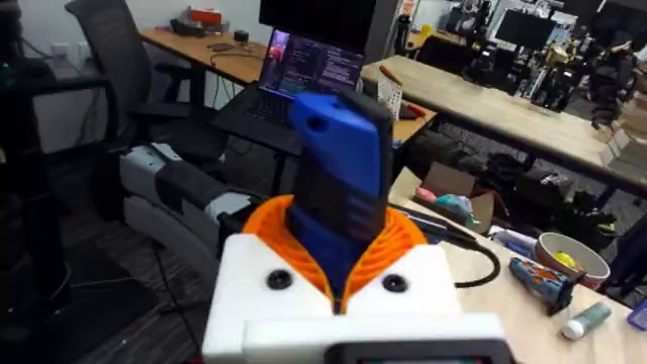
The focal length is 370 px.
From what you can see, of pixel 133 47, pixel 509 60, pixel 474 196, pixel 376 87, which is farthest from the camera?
pixel 509 60

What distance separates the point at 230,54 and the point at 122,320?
130.8 cm

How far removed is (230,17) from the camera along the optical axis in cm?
240.7

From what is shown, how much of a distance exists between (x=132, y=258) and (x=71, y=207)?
46.0 cm

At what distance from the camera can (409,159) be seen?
2.578 m

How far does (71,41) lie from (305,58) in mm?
1325

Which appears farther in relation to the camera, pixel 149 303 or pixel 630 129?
pixel 630 129

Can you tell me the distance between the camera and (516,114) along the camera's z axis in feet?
7.197

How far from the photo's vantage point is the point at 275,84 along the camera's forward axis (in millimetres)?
1165

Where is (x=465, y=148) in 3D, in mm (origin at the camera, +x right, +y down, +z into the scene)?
(1218, -248, 3279)

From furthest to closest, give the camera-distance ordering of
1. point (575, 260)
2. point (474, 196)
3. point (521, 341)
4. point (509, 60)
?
point (509, 60), point (474, 196), point (575, 260), point (521, 341)

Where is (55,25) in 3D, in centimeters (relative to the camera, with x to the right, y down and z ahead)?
(-122.5, -67.6, 166.0)

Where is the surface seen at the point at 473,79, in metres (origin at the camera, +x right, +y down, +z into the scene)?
(1.015, -0.676, 2.580)

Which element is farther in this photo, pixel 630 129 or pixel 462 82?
pixel 462 82

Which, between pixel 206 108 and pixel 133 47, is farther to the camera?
pixel 206 108

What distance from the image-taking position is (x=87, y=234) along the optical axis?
5.547 ft

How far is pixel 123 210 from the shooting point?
49.4 cm

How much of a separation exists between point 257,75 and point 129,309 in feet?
3.667

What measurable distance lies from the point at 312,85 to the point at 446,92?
1359 millimetres

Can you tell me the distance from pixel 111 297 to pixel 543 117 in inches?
96.75

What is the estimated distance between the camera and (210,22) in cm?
214.6

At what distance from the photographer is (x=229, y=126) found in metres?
1.015

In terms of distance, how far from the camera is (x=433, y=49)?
354.7 centimetres
